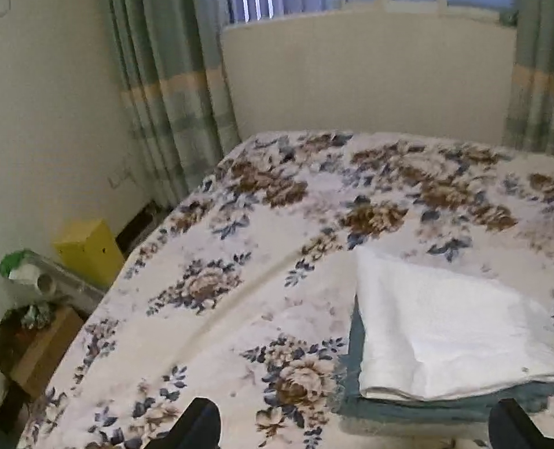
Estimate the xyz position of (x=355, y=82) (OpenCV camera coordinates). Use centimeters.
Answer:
(30.4, -62.5, 141.9)

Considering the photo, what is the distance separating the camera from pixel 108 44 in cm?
160.8

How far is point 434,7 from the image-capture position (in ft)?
3.855

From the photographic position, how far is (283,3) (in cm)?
151.8

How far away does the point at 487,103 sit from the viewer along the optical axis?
120.1 centimetres

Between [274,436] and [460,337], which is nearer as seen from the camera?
[460,337]

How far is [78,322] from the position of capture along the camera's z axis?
1.262 m

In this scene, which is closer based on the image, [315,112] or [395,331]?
[395,331]

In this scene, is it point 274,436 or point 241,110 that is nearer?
point 274,436

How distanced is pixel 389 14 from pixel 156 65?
3.544 ft

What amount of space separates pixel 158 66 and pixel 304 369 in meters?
1.592

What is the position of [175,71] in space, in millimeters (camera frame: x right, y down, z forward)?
(-520, -759, 1566)

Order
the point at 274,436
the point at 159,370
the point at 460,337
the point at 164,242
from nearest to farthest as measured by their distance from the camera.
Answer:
the point at 460,337, the point at 274,436, the point at 159,370, the point at 164,242

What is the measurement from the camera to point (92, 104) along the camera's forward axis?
1.622 m

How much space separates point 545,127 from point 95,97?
2101mm

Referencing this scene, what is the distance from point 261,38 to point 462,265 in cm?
133.4

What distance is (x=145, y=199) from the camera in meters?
2.081

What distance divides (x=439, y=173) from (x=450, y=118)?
523 millimetres

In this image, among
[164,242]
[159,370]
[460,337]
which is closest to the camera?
[460,337]

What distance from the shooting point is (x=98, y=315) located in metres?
0.807

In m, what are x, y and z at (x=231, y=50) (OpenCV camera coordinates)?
(-0.254, -0.845, 1.554)

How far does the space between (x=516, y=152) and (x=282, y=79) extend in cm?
104.4

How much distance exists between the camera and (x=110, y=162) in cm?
180.8
